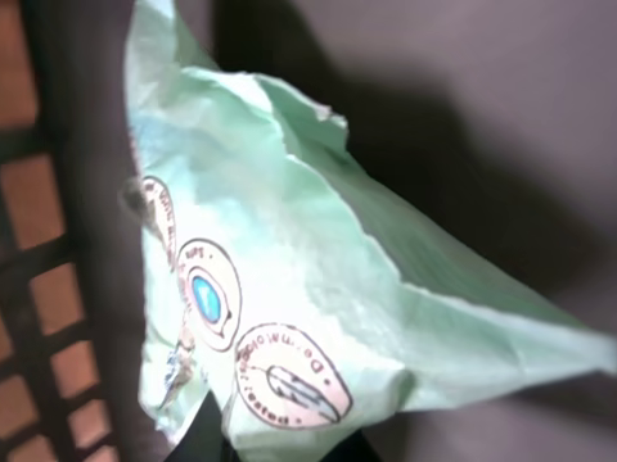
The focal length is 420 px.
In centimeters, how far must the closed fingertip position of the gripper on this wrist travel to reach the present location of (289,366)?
3.6

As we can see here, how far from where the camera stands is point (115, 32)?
10.3 cm

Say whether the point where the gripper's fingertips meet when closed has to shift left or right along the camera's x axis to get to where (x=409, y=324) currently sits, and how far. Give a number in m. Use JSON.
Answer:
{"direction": "right", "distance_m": 0.020}

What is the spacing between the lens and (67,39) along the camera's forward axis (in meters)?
0.104

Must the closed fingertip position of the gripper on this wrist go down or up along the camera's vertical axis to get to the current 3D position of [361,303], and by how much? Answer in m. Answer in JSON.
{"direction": "up", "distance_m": 0.024}

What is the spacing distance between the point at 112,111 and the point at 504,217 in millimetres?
103

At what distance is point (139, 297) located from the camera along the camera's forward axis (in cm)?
15.4

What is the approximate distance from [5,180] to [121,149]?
0.104ft

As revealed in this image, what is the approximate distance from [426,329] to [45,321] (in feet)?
0.443

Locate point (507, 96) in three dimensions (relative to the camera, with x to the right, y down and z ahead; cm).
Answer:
(3.2, -2.1, 6.8)

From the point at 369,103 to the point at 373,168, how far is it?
13 mm

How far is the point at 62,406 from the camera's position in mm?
161

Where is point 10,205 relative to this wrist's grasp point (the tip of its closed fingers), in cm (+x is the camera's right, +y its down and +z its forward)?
(-7.8, -4.1, 1.8)

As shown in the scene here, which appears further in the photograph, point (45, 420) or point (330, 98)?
point (45, 420)

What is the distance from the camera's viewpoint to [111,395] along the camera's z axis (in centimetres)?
18.1

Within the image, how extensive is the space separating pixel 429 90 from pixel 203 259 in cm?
4.9

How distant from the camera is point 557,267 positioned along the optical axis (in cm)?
7.4

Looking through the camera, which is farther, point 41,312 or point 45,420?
point 45,420

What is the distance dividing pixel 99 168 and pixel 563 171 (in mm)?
121

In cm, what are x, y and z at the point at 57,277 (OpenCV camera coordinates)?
(-8.4, 1.6, 13.4)

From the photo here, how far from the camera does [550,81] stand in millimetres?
65

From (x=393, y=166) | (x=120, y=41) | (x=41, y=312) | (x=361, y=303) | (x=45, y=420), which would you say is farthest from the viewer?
(x=45, y=420)

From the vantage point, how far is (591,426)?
0.267 feet

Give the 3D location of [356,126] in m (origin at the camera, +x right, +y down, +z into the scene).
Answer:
(0.009, -0.021, 0.084)

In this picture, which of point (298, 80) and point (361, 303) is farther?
point (298, 80)

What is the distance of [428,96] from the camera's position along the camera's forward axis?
75 millimetres

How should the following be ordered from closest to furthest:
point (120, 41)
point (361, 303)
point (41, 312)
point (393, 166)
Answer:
point (361, 303)
point (393, 166)
point (120, 41)
point (41, 312)
